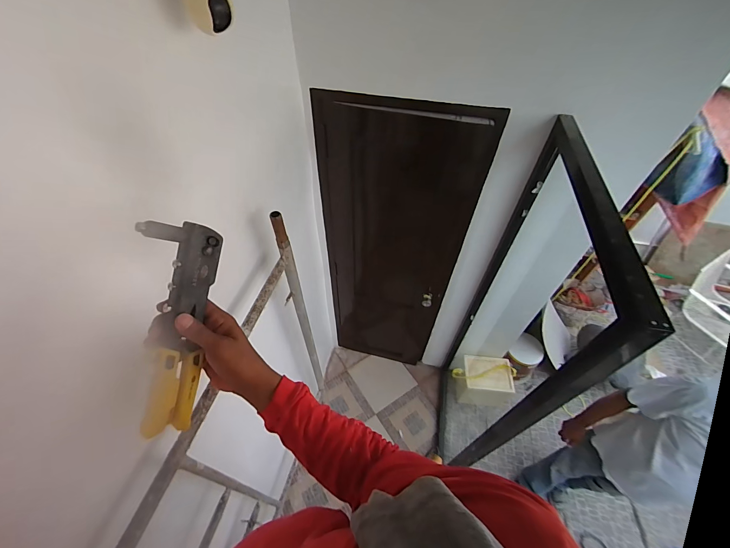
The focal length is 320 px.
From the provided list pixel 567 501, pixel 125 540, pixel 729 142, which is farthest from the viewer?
pixel 567 501

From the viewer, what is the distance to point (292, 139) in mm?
1370

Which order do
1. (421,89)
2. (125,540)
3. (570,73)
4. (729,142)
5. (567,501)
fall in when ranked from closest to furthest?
(125,540)
(570,73)
(421,89)
(729,142)
(567,501)

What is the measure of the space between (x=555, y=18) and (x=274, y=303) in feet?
4.50

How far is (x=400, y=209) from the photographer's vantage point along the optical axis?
202.8 centimetres

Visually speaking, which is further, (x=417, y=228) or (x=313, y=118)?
(x=417, y=228)

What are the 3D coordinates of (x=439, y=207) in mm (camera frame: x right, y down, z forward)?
(396, -352, 1691)

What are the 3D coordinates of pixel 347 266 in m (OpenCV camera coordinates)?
(-0.112, -0.046, 2.024)

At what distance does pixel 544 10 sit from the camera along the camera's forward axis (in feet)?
3.15

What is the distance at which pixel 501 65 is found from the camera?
1.07m

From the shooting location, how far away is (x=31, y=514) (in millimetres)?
583

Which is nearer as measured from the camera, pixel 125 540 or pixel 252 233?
pixel 125 540

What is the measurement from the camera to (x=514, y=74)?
1.07m

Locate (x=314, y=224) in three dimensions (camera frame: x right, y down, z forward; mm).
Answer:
(-274, -271, 1741)

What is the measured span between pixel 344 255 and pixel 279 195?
52.3cm

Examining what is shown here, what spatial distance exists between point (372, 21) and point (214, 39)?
661mm

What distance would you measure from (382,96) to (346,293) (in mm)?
1400

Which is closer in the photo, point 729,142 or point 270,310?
point 270,310

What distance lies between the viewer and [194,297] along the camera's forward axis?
376mm

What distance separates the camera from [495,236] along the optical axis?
1.57 metres

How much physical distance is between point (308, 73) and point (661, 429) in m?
1.90

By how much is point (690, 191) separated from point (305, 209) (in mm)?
2240

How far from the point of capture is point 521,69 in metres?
1.05
